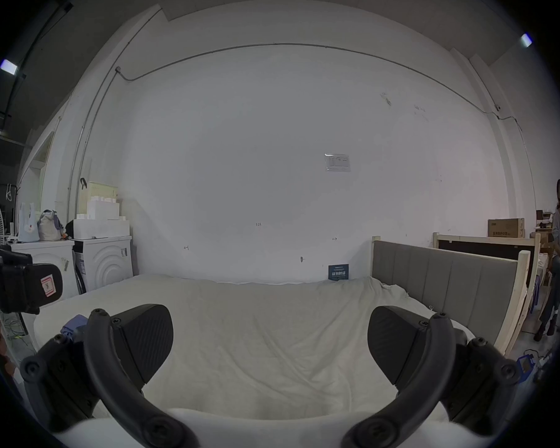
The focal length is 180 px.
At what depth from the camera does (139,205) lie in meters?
1.392

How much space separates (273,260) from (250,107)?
4.608ft

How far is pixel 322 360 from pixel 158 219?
5.429 feet

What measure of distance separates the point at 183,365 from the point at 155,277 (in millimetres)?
1078

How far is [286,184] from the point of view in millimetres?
1392

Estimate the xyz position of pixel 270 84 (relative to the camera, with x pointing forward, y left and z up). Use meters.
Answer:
(1.408, 0.078, 1.407)

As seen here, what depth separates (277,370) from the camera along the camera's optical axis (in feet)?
1.371

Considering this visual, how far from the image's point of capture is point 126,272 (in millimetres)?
1168

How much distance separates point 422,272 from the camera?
68.1 centimetres

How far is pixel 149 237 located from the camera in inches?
54.51

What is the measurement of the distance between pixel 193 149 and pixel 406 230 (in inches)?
83.40

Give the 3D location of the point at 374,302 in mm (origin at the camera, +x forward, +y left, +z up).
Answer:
(788, -501, -411)

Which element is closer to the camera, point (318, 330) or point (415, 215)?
point (318, 330)

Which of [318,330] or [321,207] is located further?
[321,207]

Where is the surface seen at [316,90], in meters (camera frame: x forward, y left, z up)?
(1.398, -0.371, 1.312)

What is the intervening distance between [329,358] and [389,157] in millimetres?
1666

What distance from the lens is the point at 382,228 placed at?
1381 millimetres

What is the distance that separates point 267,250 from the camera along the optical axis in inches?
54.33

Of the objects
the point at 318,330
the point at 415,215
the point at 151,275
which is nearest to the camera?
the point at 318,330

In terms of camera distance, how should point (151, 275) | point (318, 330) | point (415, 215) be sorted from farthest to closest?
point (415, 215) > point (151, 275) > point (318, 330)

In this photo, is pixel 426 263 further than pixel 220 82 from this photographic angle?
No

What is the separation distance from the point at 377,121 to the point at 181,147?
1.930 meters

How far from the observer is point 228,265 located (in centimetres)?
137.4
